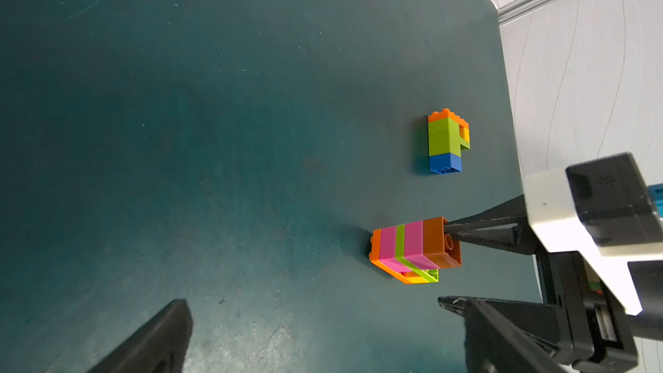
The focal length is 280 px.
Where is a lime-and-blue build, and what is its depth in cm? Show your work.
Pixel: (447, 128)
Edges: (447, 108), (450, 172)
Size in pixels = √((450 - 447)² + (172 - 108)²) = 64 px
True size ≈ 8.1 cm
Depth = focal length · true size / size in pixels = 280 · 8.1 / 64 = 35.4 cm
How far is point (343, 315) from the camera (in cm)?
25.3
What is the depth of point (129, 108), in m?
0.17
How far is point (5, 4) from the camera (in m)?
0.14
